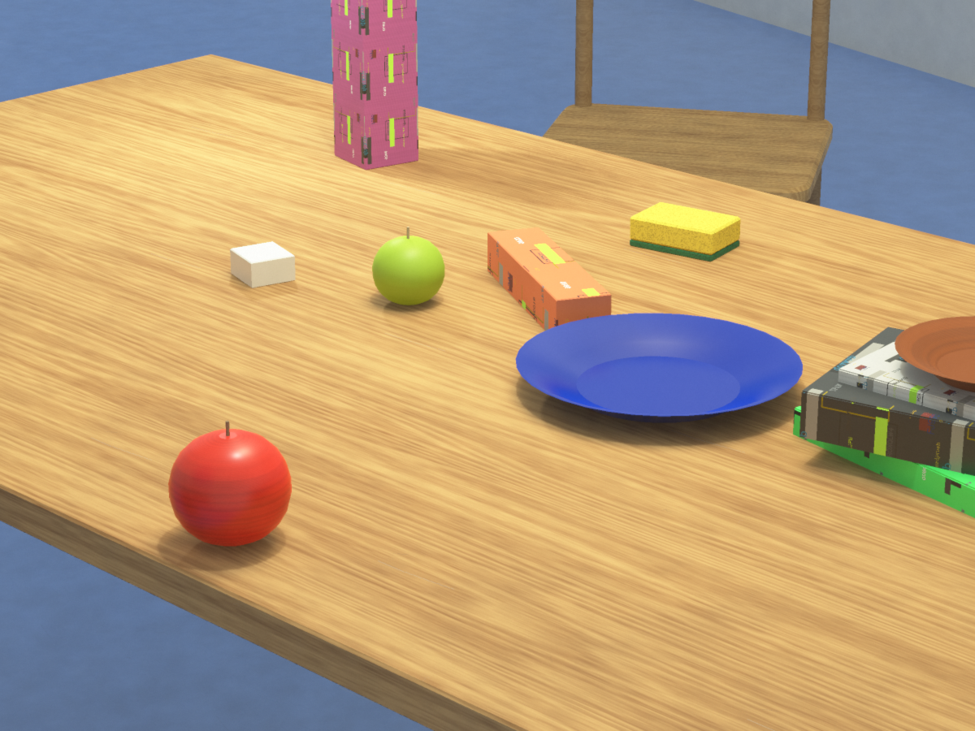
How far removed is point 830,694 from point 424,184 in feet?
3.489

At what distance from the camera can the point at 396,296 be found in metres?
2.002

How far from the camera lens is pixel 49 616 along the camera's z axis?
3.197 meters

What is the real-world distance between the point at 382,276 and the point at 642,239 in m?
0.284

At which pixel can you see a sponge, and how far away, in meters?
(685,231), 2.133 meters

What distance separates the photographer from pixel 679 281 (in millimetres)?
2080

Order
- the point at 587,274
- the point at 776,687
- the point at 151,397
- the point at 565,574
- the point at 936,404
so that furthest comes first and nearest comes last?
the point at 587,274
the point at 151,397
the point at 936,404
the point at 565,574
the point at 776,687

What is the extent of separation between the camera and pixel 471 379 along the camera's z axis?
6.106ft

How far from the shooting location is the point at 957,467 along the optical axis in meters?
1.639

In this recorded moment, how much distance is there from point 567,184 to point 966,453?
0.799 meters

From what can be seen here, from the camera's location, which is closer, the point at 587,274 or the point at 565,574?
the point at 565,574

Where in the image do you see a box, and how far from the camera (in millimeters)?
(544, 278), 1975 millimeters

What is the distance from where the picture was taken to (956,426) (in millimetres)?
1629

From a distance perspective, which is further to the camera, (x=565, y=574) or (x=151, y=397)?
(x=151, y=397)

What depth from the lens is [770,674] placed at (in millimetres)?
1414

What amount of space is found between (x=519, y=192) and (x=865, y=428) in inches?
28.79

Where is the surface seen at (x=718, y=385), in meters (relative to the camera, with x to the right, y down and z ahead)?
(0.179, 0.015, 1.838)

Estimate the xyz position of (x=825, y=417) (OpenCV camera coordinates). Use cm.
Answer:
(24.0, 3.7, 168.2)

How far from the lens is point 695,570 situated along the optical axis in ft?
5.068
